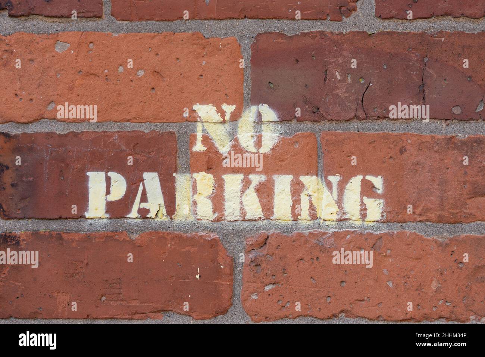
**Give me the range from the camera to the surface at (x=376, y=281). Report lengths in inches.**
14.3

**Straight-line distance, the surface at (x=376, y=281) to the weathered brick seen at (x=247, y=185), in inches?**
5.3

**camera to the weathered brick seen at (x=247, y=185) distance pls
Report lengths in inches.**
14.2

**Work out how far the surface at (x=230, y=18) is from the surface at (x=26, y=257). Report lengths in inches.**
10.4

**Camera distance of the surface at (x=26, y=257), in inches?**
14.4

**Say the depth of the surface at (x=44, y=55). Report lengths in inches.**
14.3

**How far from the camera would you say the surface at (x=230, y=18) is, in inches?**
14.3

